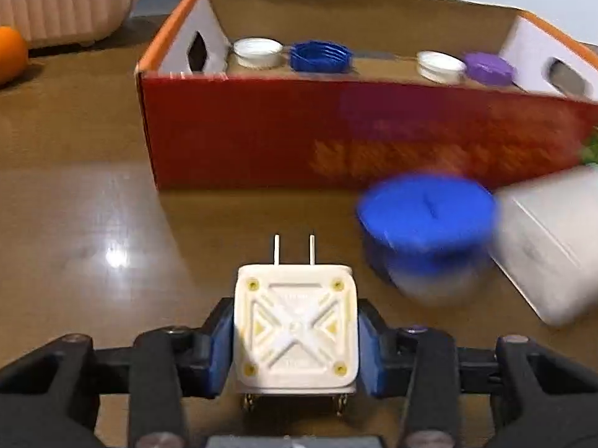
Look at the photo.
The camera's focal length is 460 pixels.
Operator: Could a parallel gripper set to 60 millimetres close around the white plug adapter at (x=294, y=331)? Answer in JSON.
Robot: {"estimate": true}
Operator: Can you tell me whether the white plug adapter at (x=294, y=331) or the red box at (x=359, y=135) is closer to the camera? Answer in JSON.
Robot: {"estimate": "white plug adapter"}
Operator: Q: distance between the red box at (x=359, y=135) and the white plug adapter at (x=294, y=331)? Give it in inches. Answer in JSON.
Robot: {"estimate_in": 5.3}
